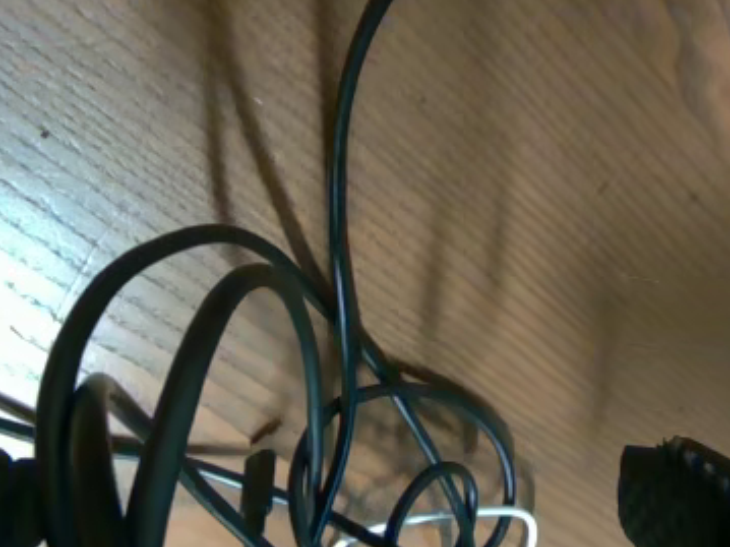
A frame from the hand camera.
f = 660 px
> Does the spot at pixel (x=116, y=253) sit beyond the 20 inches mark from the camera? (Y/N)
N.
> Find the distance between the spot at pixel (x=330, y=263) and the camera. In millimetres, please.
197 millimetres.
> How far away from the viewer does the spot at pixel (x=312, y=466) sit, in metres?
0.213 metres.
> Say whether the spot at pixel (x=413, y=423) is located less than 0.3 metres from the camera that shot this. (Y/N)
Y.
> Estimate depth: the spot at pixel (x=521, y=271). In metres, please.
0.222 metres.
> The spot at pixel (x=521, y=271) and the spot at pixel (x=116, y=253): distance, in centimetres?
12.8 centimetres.
